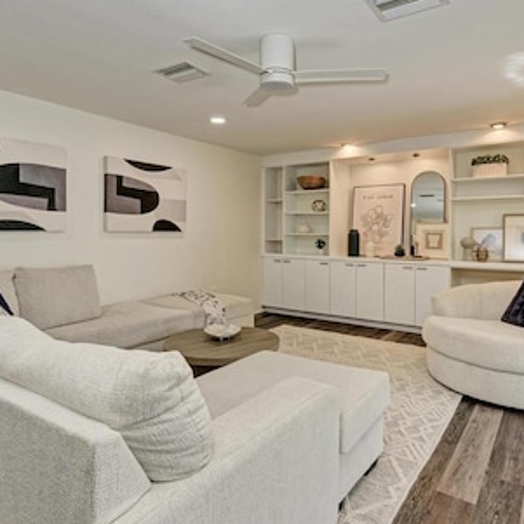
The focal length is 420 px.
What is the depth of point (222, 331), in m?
3.119
